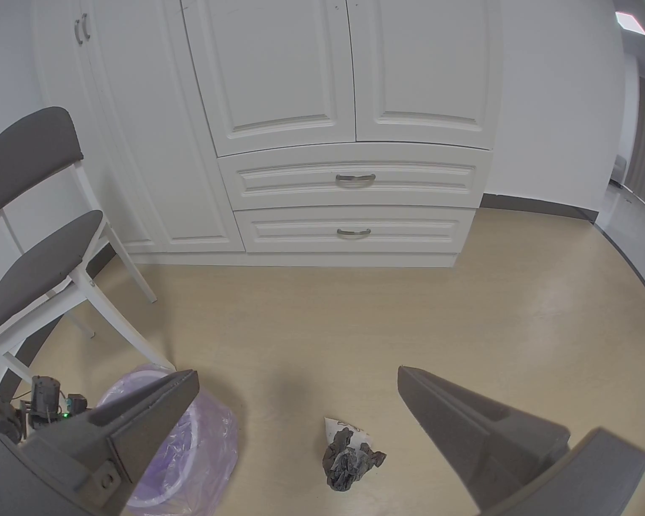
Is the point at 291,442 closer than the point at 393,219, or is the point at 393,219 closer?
the point at 291,442

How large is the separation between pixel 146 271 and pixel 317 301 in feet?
2.859

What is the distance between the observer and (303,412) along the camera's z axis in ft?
1.456

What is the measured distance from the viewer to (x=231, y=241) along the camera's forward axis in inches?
30.69

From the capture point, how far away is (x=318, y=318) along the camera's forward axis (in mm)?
661

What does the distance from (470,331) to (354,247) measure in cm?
46.2

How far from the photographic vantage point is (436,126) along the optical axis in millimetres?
493

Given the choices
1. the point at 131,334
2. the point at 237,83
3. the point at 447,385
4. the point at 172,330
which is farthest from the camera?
the point at 172,330

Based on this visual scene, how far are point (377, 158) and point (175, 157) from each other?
0.612 m

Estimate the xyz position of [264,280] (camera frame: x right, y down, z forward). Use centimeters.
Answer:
(-21.5, 8.4, 80.2)

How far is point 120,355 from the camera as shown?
521 millimetres

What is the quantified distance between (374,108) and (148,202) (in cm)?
83.4

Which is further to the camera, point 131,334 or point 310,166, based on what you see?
point 310,166

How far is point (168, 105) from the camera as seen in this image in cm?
46.0

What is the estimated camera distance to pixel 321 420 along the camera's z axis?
43.0cm

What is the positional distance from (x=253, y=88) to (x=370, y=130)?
31.6 centimetres

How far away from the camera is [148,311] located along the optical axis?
68.3cm

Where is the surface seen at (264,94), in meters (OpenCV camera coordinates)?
(-0.136, -0.418, 0.467)

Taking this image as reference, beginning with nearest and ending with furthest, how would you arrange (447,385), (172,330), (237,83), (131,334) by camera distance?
(447,385)
(131,334)
(237,83)
(172,330)

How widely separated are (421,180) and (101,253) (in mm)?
1621

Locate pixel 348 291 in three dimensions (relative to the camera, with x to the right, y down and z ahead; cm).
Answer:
(9.1, 11.3, 74.1)

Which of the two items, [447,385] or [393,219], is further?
[393,219]

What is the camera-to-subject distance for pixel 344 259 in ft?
2.666
